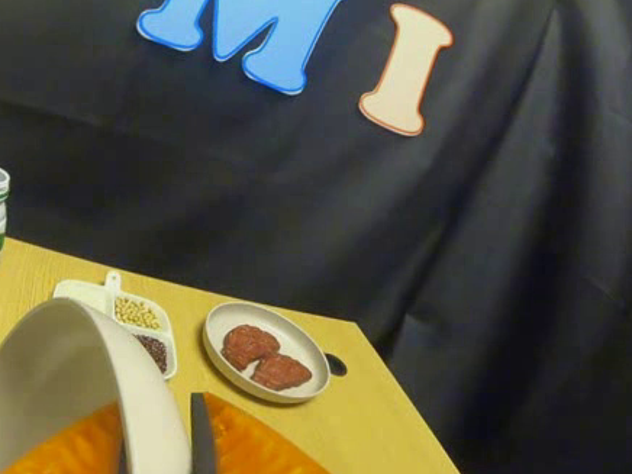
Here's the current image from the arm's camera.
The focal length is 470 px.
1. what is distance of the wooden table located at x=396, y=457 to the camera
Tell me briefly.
It's roughly 58.2 centimeters from the lens.
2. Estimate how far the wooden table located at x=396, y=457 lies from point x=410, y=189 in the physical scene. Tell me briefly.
Around 67.9 centimeters, point to point.
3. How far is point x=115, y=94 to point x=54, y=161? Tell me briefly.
Roughly 16.0 centimeters in a straight line.
